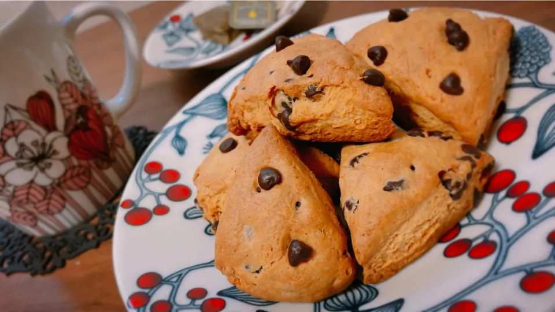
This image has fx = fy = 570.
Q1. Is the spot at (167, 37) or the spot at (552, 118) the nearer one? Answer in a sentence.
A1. Weighing the spot at (167, 37) against the spot at (552, 118) for camera distance, the nearer is the spot at (552, 118).

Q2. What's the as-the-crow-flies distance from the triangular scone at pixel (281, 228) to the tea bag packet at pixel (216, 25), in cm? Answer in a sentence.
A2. The Euclidean distance from the triangular scone at pixel (281, 228) to the tea bag packet at pixel (216, 25) measures 27.3 cm.

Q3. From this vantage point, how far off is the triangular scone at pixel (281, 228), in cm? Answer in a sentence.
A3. The distance from the camera to the triangular scone at pixel (281, 228) comes out to 26.0 cm.

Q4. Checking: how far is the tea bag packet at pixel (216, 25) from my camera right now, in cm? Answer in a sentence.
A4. Measured from the camera, the tea bag packet at pixel (216, 25) is 48.6 cm away.

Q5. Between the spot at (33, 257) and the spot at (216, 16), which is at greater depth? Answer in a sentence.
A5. Between the spot at (33, 257) and the spot at (216, 16), the object deeper in the scene is the spot at (216, 16).

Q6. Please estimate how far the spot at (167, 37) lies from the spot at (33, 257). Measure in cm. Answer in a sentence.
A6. The real-world distance between the spot at (167, 37) and the spot at (33, 257) is approximately 22.9 cm.

